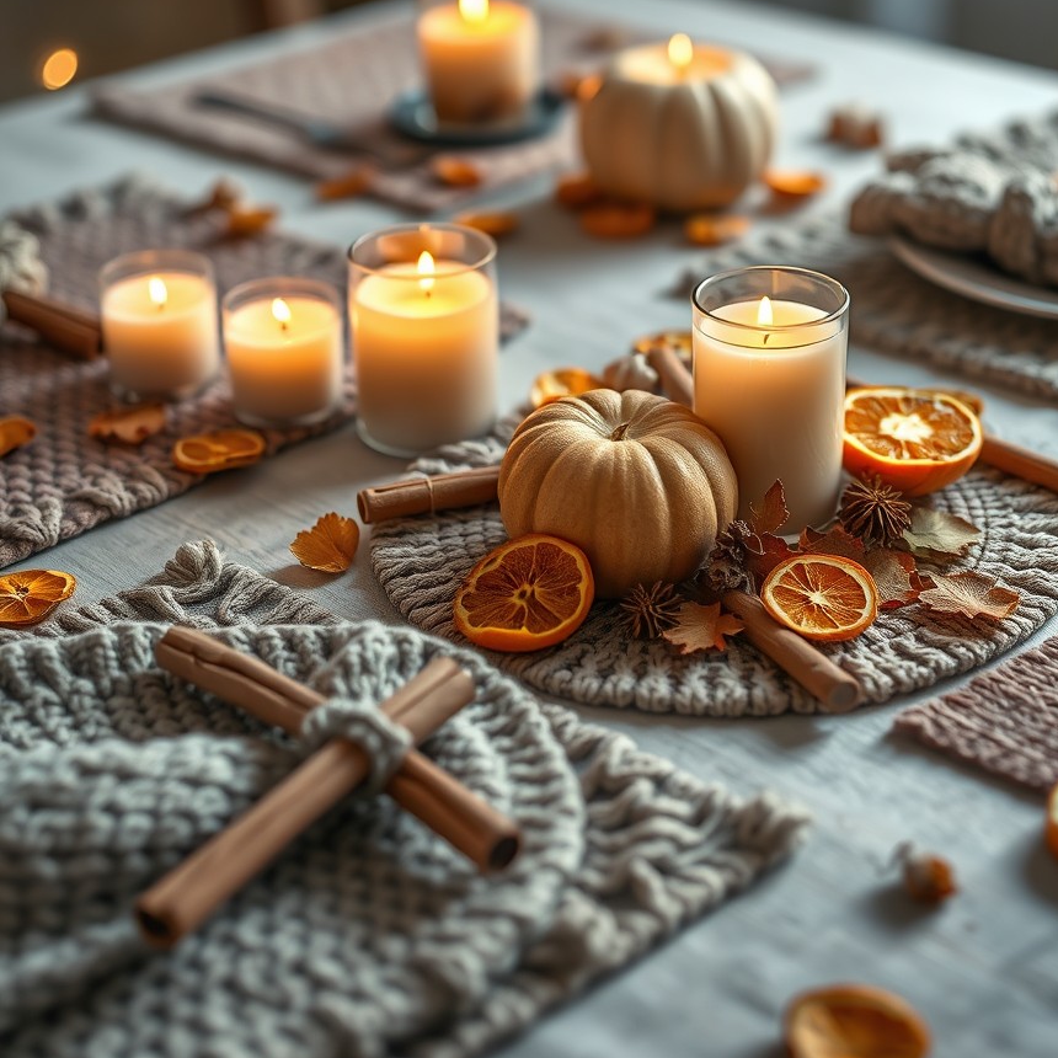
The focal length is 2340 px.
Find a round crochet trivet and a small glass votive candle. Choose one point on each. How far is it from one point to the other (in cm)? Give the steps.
Round crochet trivet: pixel (739, 673), depth ≈ 94.4 cm
Small glass votive candle: pixel (775, 383), depth ≈ 98.8 cm
Offset in the image plane ≈ 12.0 cm
Depth offset = 98.8 − 94.4 = 4.4 cm
Straight-line distance = √(offset in the image plane² + depth offset²) = √(12.0² + 4.4²) = 12.8 cm
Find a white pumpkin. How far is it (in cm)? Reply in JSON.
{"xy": [680, 128], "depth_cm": 131.3}
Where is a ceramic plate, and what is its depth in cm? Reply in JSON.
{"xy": [1037, 297], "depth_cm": 118.9}
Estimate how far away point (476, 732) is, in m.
0.899
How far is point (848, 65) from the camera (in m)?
1.587
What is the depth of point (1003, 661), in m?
0.953
